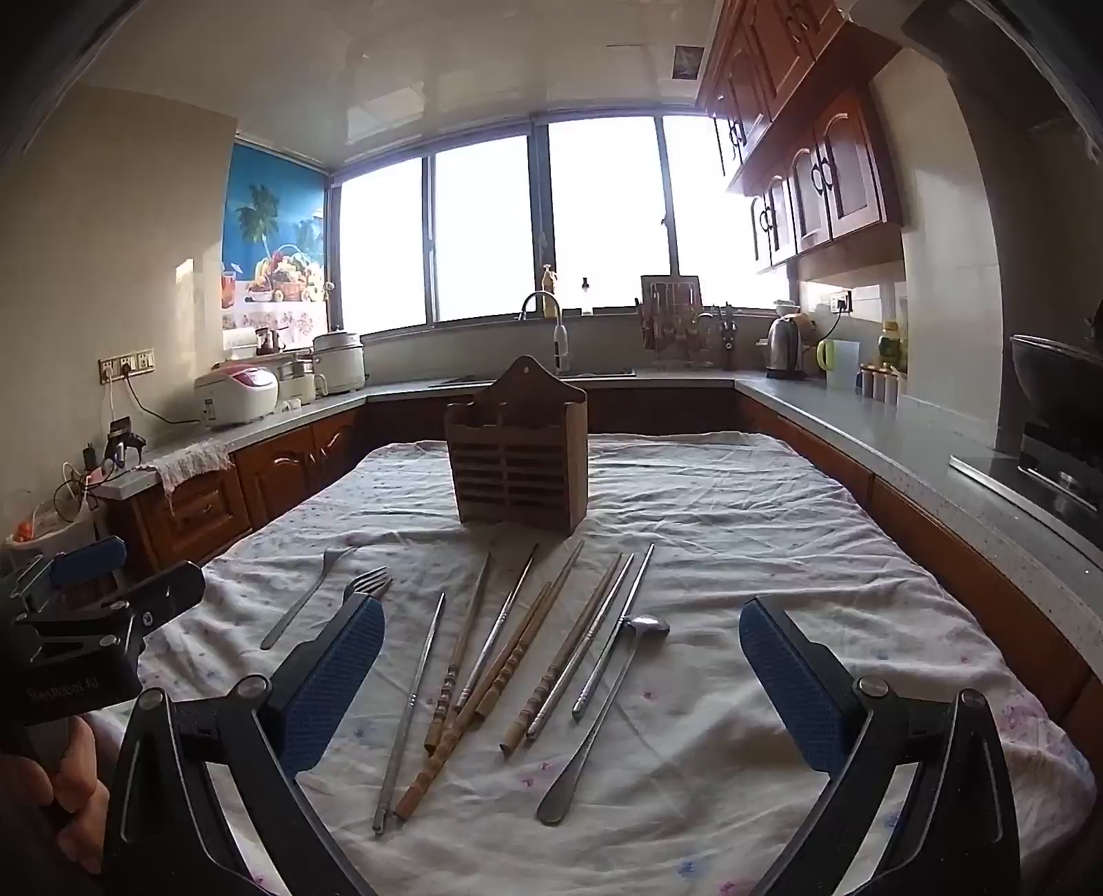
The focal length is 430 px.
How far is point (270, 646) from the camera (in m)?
0.262
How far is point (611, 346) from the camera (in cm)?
192.1
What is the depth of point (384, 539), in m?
0.450
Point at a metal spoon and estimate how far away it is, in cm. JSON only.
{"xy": [553, 807], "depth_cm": 15.7}
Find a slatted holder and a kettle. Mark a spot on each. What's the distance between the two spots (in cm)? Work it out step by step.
Slatted holder: at (518, 440), depth ≈ 43.7 cm
Kettle: at (783, 340), depth ≈ 132.5 cm
Gap in the image plane ≈ 95.1 cm
Depth gap = 132.5 − 43.7 = 88.8 cm
Distance = √(gap in the image plane² + depth gap²) = √(95.1² + 88.8²) = 130.1 cm
